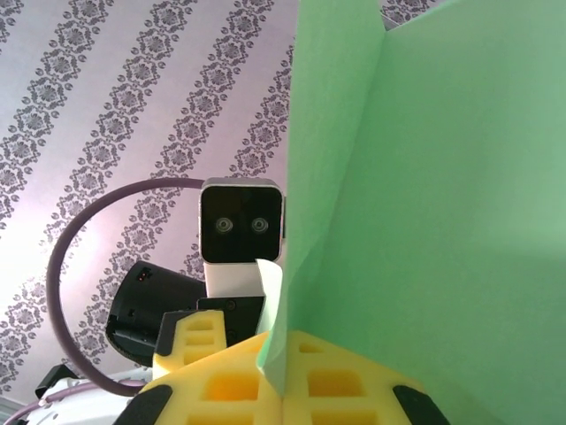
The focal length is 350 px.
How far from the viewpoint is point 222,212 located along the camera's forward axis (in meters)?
0.164

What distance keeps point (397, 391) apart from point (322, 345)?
0.022 meters

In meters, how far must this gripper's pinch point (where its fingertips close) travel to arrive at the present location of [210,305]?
0.086

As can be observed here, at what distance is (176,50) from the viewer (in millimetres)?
607

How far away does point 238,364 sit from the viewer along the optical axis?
0.234 feet

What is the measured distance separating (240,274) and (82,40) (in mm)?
627

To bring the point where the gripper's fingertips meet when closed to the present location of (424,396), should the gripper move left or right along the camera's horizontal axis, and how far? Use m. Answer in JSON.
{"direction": "right", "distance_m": 0.024}

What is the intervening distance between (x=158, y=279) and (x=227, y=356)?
19.0 centimetres

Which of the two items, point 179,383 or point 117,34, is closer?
point 179,383

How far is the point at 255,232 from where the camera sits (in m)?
0.170

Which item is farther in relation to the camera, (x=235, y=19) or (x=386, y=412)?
(x=235, y=19)

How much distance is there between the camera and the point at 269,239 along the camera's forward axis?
0.563ft

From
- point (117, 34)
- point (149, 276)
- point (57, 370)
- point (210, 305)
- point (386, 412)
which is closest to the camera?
point (386, 412)

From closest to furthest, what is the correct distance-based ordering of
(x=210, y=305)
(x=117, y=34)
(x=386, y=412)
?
1. (x=386, y=412)
2. (x=210, y=305)
3. (x=117, y=34)

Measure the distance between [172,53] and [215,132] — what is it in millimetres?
159

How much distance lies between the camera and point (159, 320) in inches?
9.03

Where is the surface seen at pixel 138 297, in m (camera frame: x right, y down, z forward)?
(-0.097, 0.055, 0.232)

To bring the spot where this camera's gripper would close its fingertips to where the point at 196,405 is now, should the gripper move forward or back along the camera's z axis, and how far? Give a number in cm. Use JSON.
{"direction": "back", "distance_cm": 3.5}

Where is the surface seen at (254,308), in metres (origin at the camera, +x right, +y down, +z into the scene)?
(-0.014, 0.046, 0.172)

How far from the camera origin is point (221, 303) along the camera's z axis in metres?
0.171

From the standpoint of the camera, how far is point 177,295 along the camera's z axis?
24.2cm

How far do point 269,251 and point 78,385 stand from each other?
31.4cm

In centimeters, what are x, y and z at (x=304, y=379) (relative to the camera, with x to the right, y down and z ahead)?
(0.4, 3.1, 6.6)

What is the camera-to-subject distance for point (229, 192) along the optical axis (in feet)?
0.537

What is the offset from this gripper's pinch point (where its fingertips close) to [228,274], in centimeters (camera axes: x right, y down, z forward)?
(-2.8, -0.7, 7.8)

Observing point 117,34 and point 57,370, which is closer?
point 57,370

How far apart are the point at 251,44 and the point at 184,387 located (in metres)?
0.651
